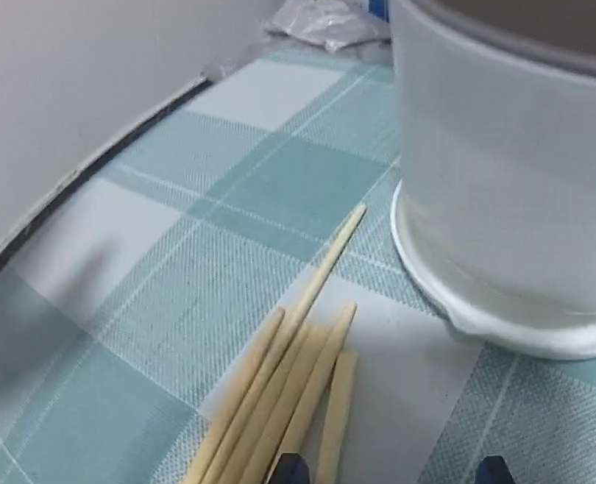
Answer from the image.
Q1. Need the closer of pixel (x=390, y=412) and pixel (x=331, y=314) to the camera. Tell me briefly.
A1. Going with pixel (x=390, y=412).

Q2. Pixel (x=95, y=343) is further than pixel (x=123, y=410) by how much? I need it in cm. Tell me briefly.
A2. That's about 2.3 centimeters.

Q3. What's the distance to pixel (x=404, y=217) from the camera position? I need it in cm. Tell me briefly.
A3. Estimated at 16.1 centimeters.

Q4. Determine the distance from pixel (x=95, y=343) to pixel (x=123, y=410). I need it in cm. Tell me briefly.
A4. Roughly 3.6 centimeters in a straight line.

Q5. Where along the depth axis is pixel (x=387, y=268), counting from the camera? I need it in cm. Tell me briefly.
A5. It's 17.1 centimeters away.

